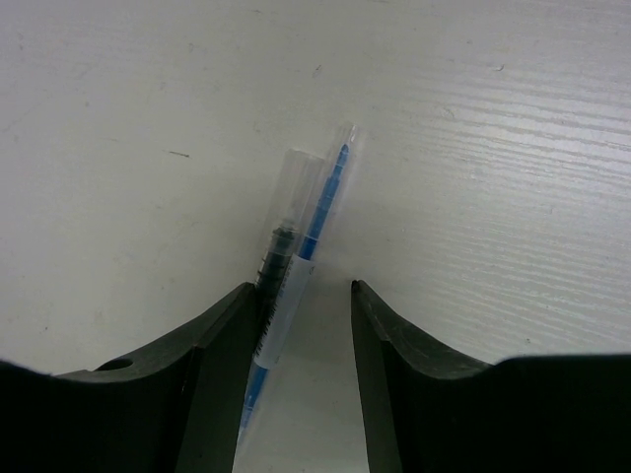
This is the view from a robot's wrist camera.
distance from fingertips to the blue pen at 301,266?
0.4 inches
